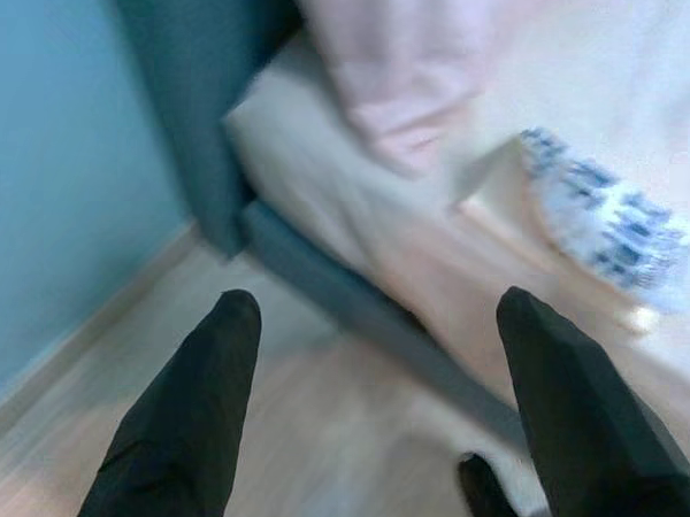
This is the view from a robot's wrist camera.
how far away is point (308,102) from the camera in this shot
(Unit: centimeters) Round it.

Somewhere near 51 cm.

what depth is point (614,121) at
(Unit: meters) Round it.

It's about 0.50 m away.

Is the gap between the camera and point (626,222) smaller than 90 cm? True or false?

true

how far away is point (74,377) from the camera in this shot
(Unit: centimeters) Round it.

The depth is 77 cm.

